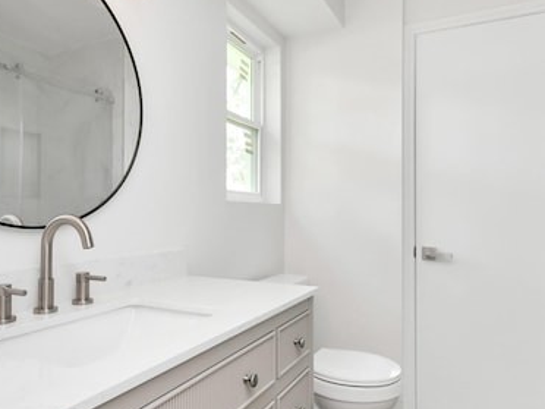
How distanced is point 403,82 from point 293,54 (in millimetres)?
710

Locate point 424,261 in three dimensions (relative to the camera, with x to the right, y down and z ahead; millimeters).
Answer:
(820, 309, 2428)

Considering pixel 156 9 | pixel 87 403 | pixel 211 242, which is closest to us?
pixel 87 403

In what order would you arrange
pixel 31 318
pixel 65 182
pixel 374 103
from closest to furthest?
pixel 31 318 < pixel 65 182 < pixel 374 103

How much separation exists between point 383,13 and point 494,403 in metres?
2.13

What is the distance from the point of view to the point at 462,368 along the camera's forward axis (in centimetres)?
233

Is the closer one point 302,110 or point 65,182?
point 65,182

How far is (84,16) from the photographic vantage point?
134 cm

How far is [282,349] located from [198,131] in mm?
995

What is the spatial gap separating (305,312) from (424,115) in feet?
4.77

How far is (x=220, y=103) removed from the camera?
2.04 metres

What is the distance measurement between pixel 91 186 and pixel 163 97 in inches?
19.9

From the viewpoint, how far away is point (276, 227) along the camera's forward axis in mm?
2625

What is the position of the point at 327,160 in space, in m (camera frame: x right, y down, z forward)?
(0.32, -0.26, 2.62)

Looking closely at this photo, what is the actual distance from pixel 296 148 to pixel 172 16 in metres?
1.20

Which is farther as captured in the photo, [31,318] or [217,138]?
[217,138]

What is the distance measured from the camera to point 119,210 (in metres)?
1.46

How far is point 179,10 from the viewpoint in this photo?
1764 millimetres

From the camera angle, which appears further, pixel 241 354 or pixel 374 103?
pixel 374 103

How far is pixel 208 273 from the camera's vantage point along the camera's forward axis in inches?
75.8

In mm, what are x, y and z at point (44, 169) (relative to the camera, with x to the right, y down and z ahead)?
(-633, -98, 1207)

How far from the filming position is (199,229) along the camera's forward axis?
1.87 metres

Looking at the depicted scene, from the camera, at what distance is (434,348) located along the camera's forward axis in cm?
239
